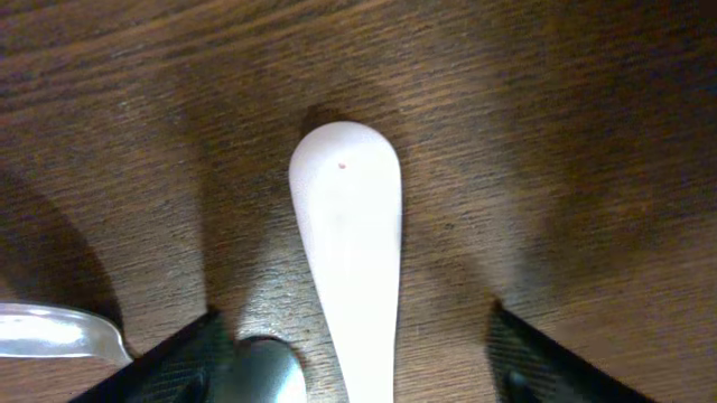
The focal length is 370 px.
How far am I from the spoon near column 344, row 169, measured at the fingertips? Roughly is fine. -> 5 cm
